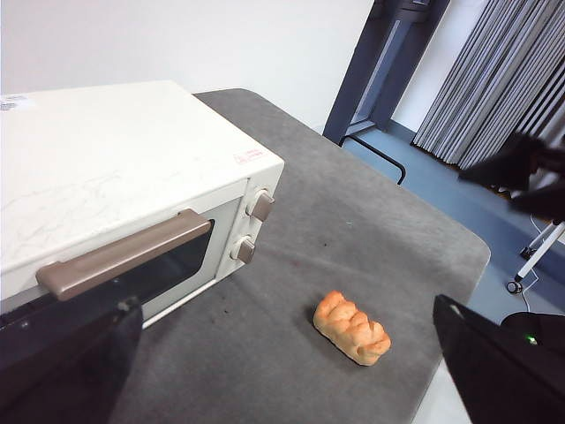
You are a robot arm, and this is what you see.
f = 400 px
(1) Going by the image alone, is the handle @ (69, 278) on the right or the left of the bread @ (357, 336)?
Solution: left
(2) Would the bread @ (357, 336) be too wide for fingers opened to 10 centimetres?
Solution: no
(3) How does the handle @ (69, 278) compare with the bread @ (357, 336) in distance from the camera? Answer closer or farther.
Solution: closer
